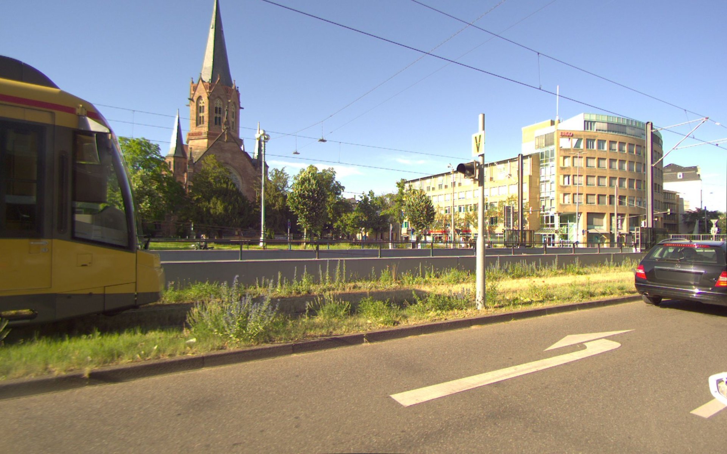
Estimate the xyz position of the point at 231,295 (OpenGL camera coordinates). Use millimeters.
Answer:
(-2779, -1311, -7714)

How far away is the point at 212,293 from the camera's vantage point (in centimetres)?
773

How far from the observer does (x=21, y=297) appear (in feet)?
14.1

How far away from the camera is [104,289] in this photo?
494 cm

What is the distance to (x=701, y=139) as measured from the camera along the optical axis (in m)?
17.6

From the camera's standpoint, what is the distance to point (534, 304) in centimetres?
700

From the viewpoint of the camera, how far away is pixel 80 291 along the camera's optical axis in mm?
4770

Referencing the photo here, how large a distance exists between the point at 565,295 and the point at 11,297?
30.4 ft

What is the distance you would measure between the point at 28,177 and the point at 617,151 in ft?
300

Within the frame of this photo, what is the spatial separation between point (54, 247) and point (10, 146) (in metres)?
1.20

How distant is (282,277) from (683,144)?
20774mm

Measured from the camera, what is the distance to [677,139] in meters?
18.6

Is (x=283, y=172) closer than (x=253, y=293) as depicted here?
No

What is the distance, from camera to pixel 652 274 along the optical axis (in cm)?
767

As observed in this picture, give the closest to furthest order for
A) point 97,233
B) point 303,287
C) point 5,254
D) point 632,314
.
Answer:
point 5,254 → point 97,233 → point 632,314 → point 303,287

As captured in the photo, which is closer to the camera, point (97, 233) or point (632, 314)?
point (97, 233)

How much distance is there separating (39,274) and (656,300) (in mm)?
11314

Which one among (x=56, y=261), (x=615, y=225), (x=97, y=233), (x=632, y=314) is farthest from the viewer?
(x=615, y=225)

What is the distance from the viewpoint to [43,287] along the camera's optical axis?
449 centimetres

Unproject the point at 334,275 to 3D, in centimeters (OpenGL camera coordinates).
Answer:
(-77, -107, -919)

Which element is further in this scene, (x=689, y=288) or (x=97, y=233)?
(x=689, y=288)

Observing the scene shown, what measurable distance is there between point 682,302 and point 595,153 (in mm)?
78151

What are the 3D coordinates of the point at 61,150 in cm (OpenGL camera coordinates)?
(-377, 94, -460)
